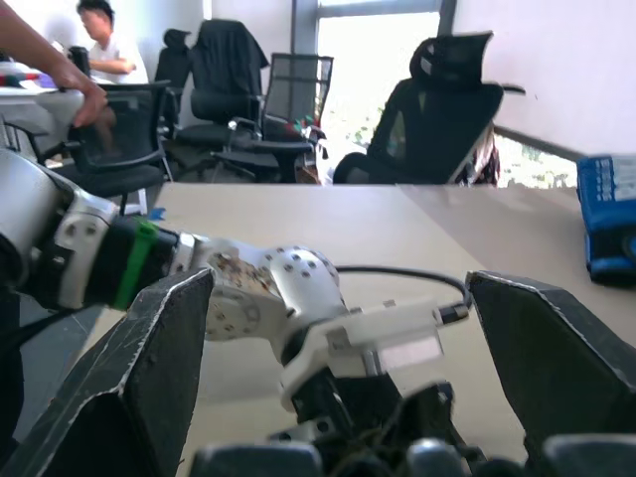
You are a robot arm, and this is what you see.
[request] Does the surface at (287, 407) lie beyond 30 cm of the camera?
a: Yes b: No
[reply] b
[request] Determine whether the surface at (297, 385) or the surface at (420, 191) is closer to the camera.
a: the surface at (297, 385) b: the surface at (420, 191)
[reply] a
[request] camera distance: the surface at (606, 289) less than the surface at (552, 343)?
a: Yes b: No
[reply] b
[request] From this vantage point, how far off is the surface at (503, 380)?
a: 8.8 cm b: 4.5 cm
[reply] a
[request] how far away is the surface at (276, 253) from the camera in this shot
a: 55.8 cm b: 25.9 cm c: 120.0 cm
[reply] b
